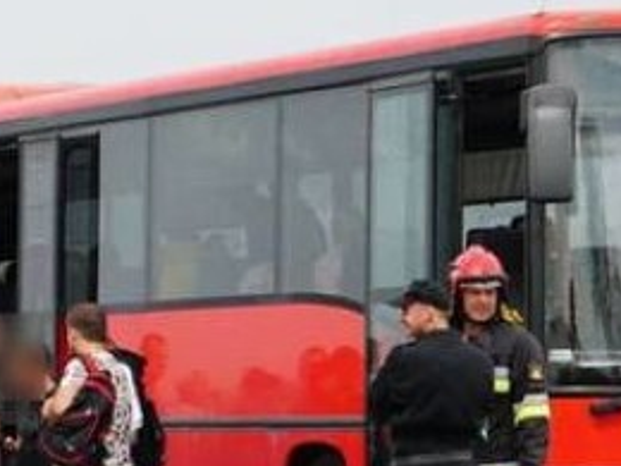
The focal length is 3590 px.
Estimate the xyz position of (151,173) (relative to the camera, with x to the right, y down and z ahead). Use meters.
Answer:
(-1.00, -0.38, 22.55)

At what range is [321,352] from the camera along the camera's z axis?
20.6 metres

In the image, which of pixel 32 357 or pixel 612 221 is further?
pixel 32 357

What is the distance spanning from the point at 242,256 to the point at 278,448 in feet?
4.08

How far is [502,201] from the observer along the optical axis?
19.1 m

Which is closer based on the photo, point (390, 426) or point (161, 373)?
point (390, 426)

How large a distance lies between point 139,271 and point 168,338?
2.07 ft

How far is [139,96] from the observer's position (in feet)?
75.0

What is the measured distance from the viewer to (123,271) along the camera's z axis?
2272cm

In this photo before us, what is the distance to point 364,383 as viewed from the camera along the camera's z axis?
20191 millimetres

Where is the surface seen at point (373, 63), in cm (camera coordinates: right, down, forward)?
(36, -96, 2032)

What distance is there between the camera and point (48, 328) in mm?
23464

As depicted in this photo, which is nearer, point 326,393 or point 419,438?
point 419,438

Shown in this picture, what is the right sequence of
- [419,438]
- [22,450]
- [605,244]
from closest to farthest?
1. [419,438]
2. [605,244]
3. [22,450]

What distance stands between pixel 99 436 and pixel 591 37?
3294 mm

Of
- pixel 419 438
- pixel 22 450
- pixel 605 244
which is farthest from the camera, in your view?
pixel 22 450

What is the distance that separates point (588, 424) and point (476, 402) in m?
2.85

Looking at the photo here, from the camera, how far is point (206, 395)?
21.6 m

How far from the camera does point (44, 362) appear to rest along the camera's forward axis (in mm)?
23345

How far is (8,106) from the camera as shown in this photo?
2458cm

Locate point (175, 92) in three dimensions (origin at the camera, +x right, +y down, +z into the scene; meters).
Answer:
(-0.84, -0.88, 22.47)

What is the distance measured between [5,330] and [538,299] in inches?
237

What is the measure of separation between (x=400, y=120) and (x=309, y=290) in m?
1.28
